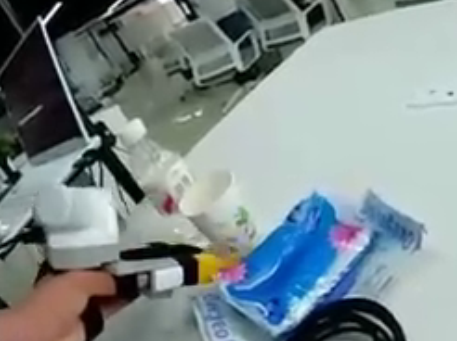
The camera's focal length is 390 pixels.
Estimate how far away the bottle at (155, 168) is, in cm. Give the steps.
Physical size: about 9.7 cm
Opposite edges: (119, 132), (181, 194)
Apparent size = sqrt((181 - 119)^2 + (194 - 132)^2) = 88 px
Depth = focal length * physical size / apparent size = 390 * 9.7 / 88 = 43.0 cm
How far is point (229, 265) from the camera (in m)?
0.388
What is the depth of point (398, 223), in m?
0.309
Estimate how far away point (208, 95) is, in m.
4.176
